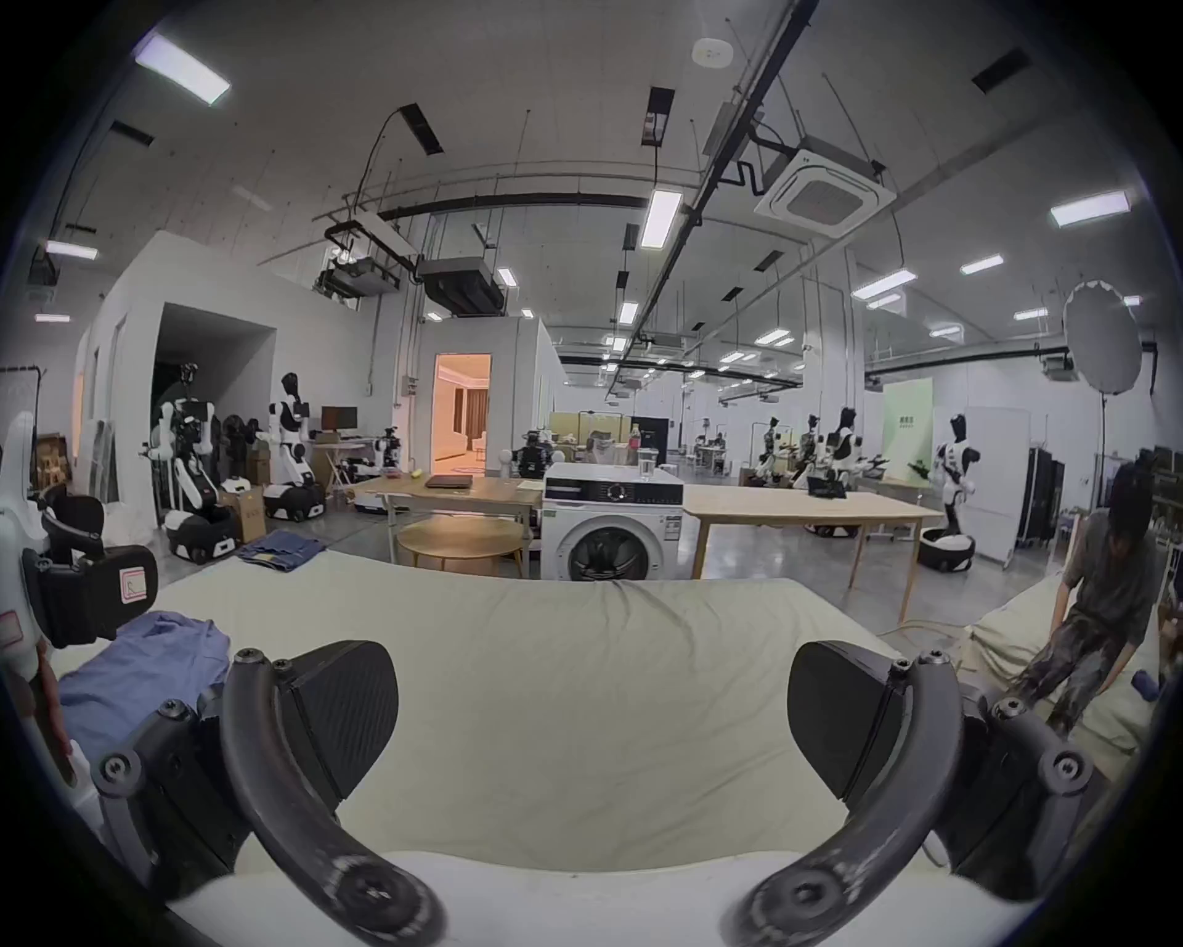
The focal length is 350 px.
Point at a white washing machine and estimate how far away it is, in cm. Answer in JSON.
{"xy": [610, 521], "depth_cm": 140.5}
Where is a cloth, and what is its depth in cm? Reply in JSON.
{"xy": [289, 557], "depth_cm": 82.2}
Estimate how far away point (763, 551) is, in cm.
315.8
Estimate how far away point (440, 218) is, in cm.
504.5
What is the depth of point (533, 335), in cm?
608.9
